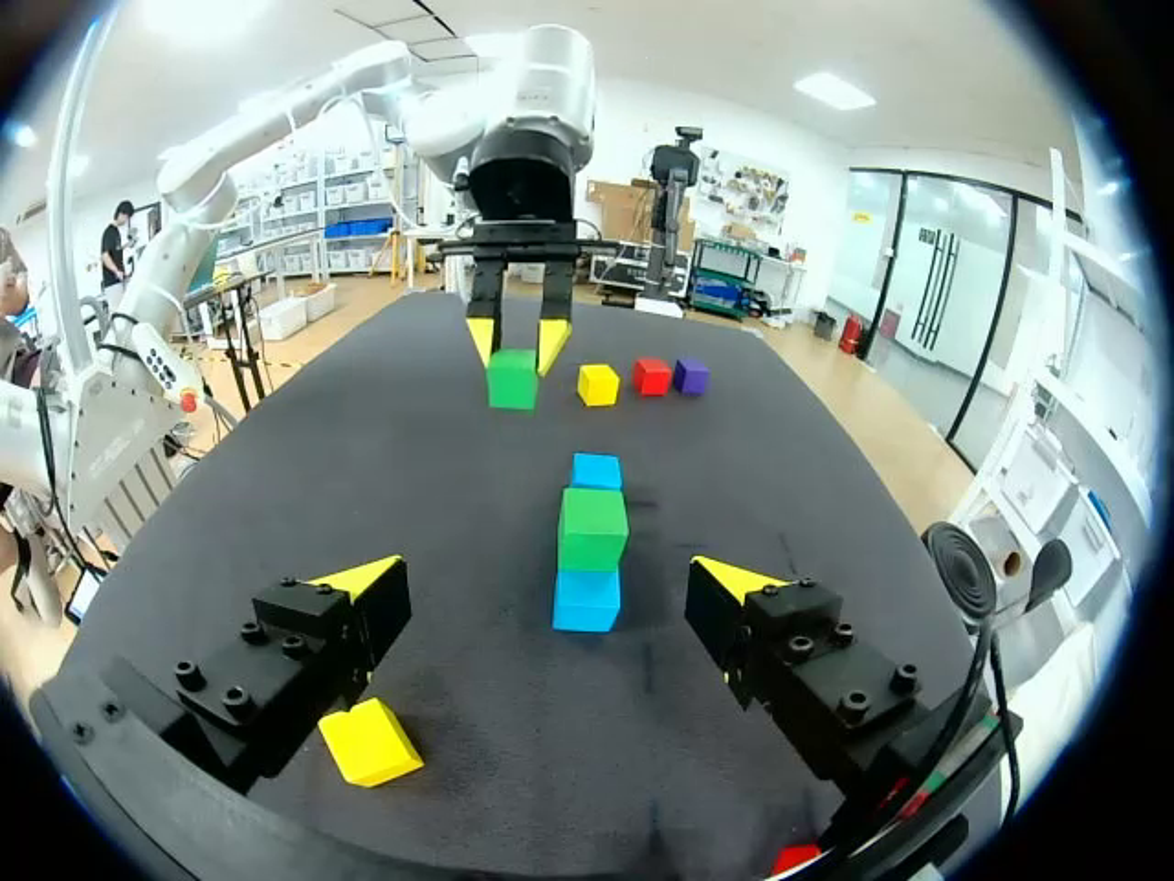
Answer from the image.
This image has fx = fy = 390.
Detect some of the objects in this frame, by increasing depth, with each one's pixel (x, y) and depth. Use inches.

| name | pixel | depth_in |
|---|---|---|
| blue cube | [584, 601] | 6.7 |
| blue cube | [589, 470] | 9.9 |
| yellow cube | [598, 384] | 14.7 |
| red cube | [652, 377] | 15.8 |
| purple cube | [690, 377] | 16.4 |
| white storage bin | [279, 320] | 89.8 |
| white storage bin | [320, 303] | 107.2 |
| red fire extinguisher | [853, 327] | 135.8 |
| cardboard box | [626, 210] | 137.0 |

